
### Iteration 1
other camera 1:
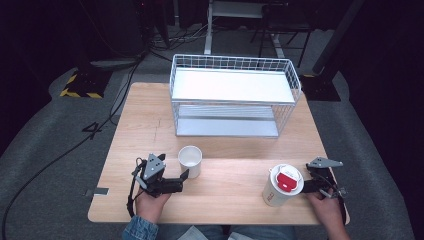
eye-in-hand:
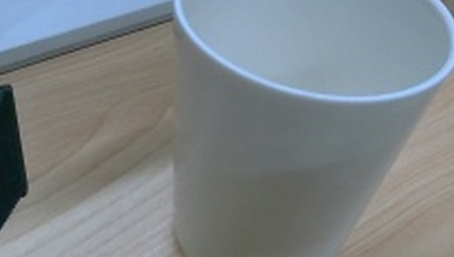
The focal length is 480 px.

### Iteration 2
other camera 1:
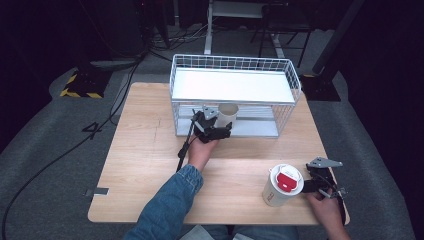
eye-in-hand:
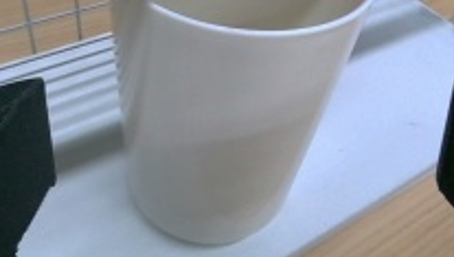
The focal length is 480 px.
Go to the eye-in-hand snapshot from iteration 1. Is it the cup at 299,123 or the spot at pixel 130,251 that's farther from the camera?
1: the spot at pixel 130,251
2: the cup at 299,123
1
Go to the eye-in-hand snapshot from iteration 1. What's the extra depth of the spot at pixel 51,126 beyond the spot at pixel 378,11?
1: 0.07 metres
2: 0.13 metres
1
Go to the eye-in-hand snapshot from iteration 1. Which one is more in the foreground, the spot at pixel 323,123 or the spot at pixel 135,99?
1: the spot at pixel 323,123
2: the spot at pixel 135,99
1
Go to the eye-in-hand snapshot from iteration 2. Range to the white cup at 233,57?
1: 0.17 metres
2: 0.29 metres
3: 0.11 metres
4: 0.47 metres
3
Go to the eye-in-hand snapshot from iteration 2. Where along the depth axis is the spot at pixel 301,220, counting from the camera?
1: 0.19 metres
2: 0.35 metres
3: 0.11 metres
1
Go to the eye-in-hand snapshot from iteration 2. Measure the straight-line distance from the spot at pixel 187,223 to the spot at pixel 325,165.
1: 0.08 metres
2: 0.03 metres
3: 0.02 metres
1
